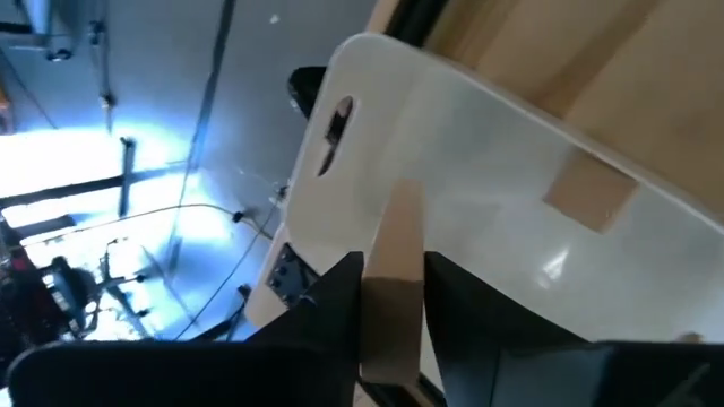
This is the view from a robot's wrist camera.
Q1. Depth to pixel <315, 245>, please. I need it in cm. No need to be exact. Just the number.
A1. 24

Q2. Estimate the camera's range to the pale wood bar at <394, 277>. I need it in cm. No need to be exact. Just the number.
A2. 9

Q3. I'd like the distance from the camera to pixel <601, 172>. I need it in cm. No need to be exact. Just the number.
A3. 17

Q4. How far from pixel <199, 265> is the pale wood bar at <394, 277>, in cm? No need to be exact. Just the number.
A4. 246

Q5. Work out how far pixel <122, 173> is from the camera's viewpoint. I need it in cm. No need to be exact. Just the number.
A5. 250

Q6. Compared to pixel <358, 136>, how much farther from the lens is pixel <229, 243>, in cm? No need to be exact. Just the number.
A6. 182

Q7. Pixel <190, 69> is how far from the camera, in cm? No need to be exact. Just the number.
A7. 188

Q8. Estimate the distance between the camera and pixel <199, 265>. I need it in cm. No need to be exact. Just the number.
A8. 228

